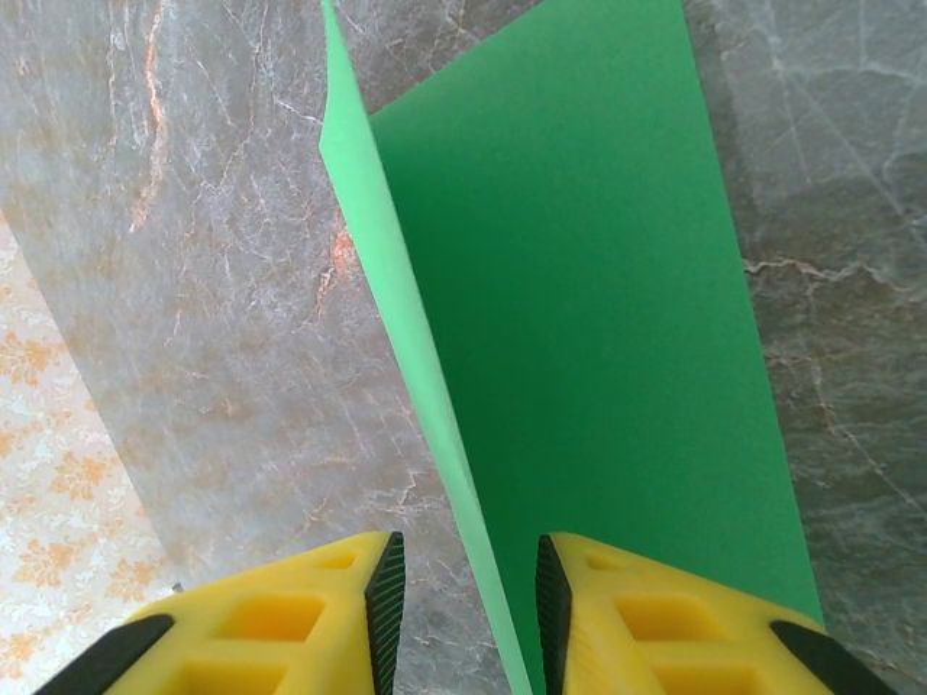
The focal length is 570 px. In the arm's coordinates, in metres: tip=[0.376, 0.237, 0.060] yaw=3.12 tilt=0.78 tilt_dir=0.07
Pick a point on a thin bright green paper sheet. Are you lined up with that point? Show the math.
Thin bright green paper sheet: pixel (545, 242)
Where the gripper would land if lowered vertically: (591, 455)
Gap right in the picture ≈ -0.015 m
Gap up in the picture ≈ 0.042 m
Picture right, in the arm's axes = (cos(yaw), sin(yaw)) = (cos(3.12), sin(3.12)) = (-1.000, 0.022)
Picture up, in the arm's axes = (-sin(yaw), cos(yaw)) = (-0.022, -1.000)
Move = gap right × picture right + gap up × picture up = -0.015 × (-1.000, 0.022) + 0.042 × (-0.022, -1.000) = (0.014, -0.042) m
Goal = tip + move = (0.376, 0.237) + (0.014, -0.042) = (0.390, 0.195) m
Distance to move = √(0.014² + (-0.042)²) = 0.044 m
Lined up (within 0.02 m)? 0.044 ≥ 0.02, so no
